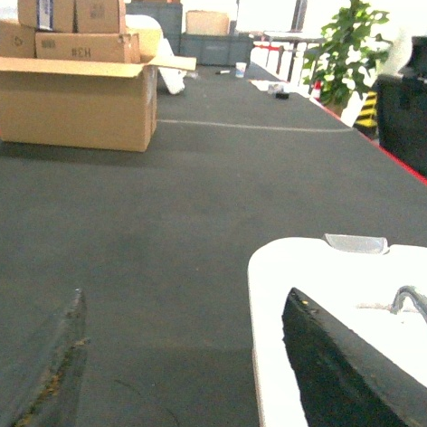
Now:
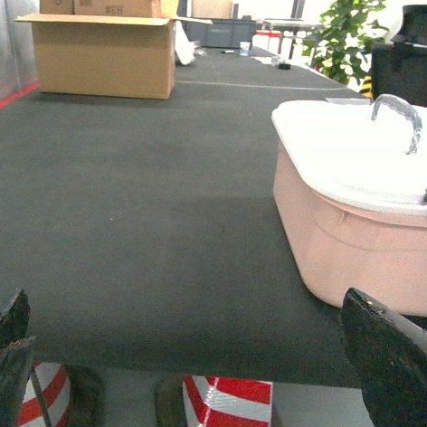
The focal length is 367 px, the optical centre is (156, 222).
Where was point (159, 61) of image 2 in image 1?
[134, 111]
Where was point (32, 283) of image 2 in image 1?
out of view
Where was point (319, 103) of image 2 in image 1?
[315, 249]
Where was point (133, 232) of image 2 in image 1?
out of view
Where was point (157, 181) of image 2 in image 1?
[105, 314]
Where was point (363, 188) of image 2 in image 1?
out of view
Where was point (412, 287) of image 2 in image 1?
out of view
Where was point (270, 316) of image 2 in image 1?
out of view
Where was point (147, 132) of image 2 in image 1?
[109, 212]
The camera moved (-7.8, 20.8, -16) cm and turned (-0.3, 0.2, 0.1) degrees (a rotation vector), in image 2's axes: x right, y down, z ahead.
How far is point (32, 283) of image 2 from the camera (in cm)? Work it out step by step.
In image 1: out of view, so can't triangulate
Depth ≈ 43.6 cm
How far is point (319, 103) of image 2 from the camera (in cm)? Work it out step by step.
In image 1: (315, 249)
Lens distortion: small
Corrected for the turn = (315, 249) rotated by (0.3, -0.2, -0.1) degrees = (313, 247)
Disparity in y = 247 − 103 = 144 px
Pixels from centre = 247 − 222 = 25 px
Depth = (focal length × move down − pixels from centre × move ahead) ÷ disparity = (367 × 20.8 − 25 × (-16)) ÷ 144 = (7633.6 − (-400)) ÷ 144 = 8033.6 ÷ 144 = 55.8 cm
